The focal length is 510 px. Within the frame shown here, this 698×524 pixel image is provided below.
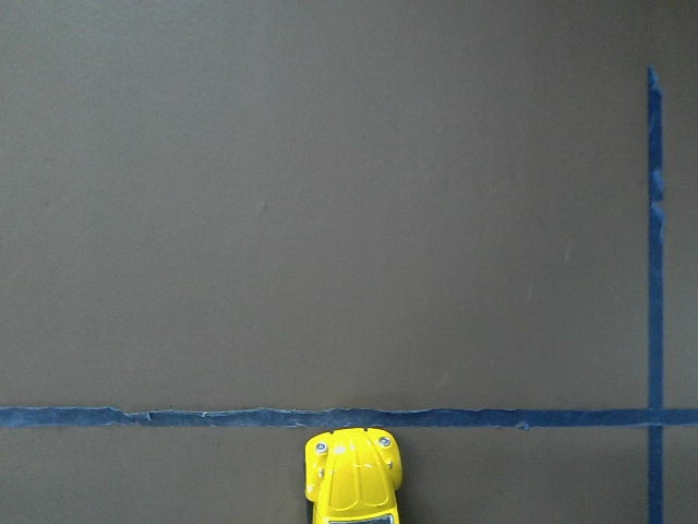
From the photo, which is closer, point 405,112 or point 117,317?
point 117,317

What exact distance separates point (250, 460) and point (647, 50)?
328 mm

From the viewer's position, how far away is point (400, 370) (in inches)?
10.68

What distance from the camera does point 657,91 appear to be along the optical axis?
0.305 m

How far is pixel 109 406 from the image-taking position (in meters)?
0.246

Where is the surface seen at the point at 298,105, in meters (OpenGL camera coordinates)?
(-0.027, 0.084, -0.267)

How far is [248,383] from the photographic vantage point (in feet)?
0.845

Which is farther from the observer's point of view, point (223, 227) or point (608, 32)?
point (608, 32)

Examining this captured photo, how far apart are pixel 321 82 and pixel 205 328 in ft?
0.464

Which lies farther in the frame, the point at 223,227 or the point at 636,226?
the point at 636,226

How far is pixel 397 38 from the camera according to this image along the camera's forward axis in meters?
0.278

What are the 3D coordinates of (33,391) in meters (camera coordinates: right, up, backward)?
(-0.150, -0.060, -0.240)

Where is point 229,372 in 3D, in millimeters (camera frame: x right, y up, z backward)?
(-61, -54, -256)

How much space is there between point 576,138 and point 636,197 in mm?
51

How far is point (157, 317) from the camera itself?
25.1 centimetres

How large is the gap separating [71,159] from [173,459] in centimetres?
15.5

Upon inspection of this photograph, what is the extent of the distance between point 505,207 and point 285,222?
0.405ft

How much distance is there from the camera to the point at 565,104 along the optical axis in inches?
11.58

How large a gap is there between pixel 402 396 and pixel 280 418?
6.5 centimetres

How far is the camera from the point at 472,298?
28.0 centimetres

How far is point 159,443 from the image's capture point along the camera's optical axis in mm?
249
